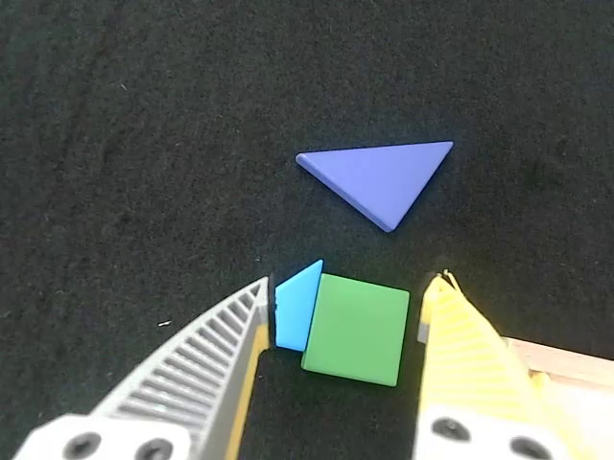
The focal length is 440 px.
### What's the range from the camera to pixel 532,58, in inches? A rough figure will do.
Approximately 8 inches

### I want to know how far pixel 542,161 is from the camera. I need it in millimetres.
Approximately 190 millimetres

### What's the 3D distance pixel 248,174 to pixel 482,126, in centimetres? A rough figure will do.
Approximately 10 centimetres

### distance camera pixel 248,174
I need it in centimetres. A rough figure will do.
Approximately 17 centimetres

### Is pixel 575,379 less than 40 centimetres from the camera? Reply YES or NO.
YES

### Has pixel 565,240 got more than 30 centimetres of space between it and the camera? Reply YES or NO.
NO

